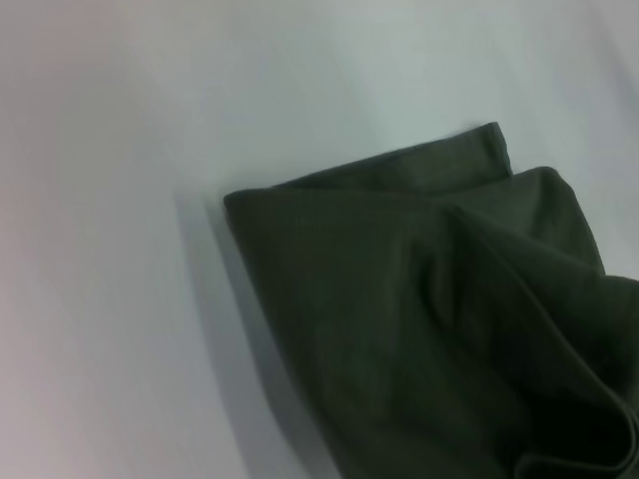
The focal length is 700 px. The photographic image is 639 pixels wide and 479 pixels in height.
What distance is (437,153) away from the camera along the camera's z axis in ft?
1.349

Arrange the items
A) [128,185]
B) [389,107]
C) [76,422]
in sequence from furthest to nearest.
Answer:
1. [389,107]
2. [128,185]
3. [76,422]

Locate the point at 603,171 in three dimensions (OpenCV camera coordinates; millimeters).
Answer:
(222, -53, 552)

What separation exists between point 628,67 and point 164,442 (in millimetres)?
595

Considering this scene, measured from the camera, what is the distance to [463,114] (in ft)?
1.465

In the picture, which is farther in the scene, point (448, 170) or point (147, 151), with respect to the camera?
point (448, 170)

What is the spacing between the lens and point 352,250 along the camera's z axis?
31.0 centimetres

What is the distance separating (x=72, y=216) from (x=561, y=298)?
0.708 ft

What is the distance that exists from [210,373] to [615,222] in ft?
1.247

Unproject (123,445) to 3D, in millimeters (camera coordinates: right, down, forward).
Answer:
(-65, 68, 232)

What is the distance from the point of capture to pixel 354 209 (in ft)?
1.048

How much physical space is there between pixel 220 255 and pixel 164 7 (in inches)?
4.70

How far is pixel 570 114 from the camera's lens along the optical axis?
21.68 inches

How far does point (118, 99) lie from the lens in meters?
0.284

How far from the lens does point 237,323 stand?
0.278m

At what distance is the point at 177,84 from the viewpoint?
0.306 m

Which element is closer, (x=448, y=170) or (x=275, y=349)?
(x=275, y=349)
